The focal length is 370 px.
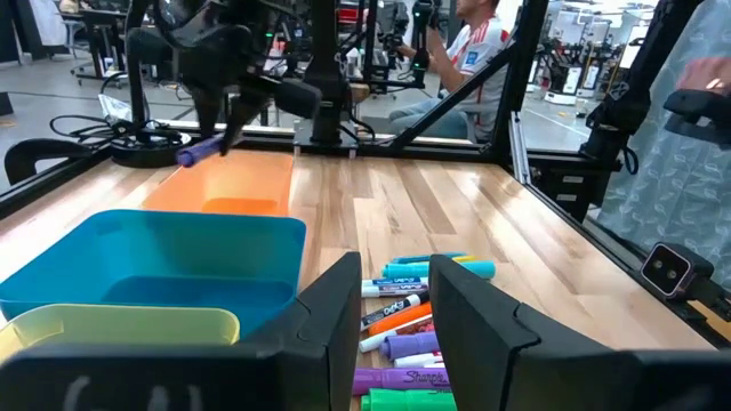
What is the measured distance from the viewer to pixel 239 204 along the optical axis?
0.53 metres

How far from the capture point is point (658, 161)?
9.032 ft

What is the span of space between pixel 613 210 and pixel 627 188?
0.27 metres

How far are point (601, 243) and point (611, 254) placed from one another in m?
0.02

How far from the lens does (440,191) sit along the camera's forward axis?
2.084 ft

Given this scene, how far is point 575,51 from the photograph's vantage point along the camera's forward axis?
13.135 ft

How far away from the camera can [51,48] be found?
188.43 inches

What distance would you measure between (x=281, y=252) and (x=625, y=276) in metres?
0.40

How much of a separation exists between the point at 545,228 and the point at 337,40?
45.3 cm

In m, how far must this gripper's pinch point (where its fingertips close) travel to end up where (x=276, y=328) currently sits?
0.05

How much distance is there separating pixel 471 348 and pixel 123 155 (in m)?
0.68

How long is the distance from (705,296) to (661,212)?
3050 mm

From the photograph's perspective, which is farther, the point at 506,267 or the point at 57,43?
the point at 57,43

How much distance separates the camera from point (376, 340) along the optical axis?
29.4 centimetres

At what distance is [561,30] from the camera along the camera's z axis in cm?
398.1

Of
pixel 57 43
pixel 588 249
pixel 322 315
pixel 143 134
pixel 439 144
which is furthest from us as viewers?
pixel 57 43

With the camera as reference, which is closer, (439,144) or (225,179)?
(225,179)

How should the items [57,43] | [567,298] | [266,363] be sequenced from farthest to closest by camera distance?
1. [57,43]
2. [567,298]
3. [266,363]

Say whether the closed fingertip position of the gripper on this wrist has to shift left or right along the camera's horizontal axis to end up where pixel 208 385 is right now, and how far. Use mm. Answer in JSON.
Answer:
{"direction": "left", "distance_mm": 26}

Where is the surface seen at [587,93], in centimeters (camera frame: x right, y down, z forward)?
(241.7, -129.3, 404.0)

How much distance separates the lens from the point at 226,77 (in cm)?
33.1

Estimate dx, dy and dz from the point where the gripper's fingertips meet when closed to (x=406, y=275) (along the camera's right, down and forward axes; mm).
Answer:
(28, 46, 259)

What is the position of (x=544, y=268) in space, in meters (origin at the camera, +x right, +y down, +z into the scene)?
(0.207, 0.069, 0.432)

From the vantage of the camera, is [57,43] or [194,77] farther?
[57,43]

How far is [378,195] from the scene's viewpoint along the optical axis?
1.936 ft

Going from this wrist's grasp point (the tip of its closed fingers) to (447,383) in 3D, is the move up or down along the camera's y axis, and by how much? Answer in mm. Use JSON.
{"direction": "down", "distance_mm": 97}

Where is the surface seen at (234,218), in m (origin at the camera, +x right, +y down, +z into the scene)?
(-0.122, 0.008, 0.337)
